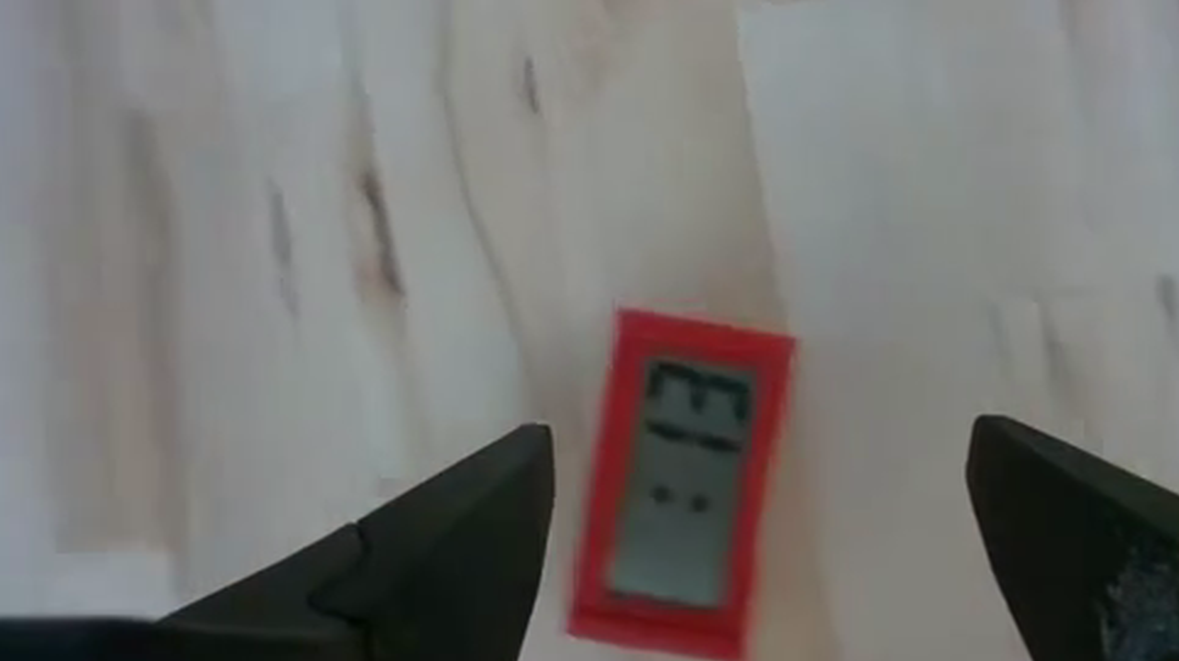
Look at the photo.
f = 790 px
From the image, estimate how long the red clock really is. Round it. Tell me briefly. Probably 0.06m.
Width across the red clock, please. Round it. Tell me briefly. Maybe 0.03m.
